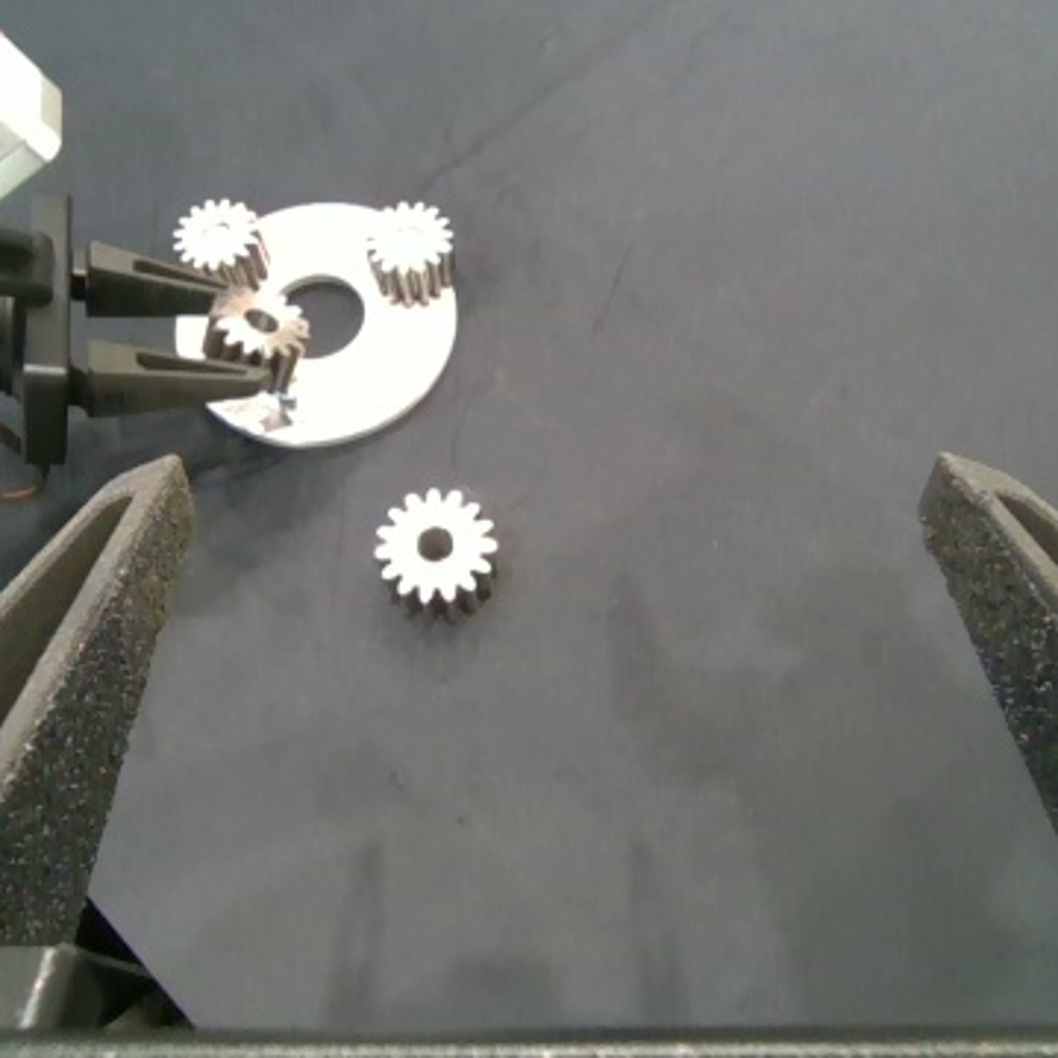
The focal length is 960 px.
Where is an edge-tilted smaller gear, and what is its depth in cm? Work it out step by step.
Location: (216, 236)
Opposite edges: (182, 220), (267, 260)
Span in pixels = sqrt((267 - 182)**2 + (260 - 220)**2) = 94 px
Physical span ~ 4.4 cm
Depth = focal length * physical span / span in pixels = 960 * 4.4 / 94 = 44.9 cm
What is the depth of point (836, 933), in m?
0.36
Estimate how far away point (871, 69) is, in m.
0.52
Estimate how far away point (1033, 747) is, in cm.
9.8
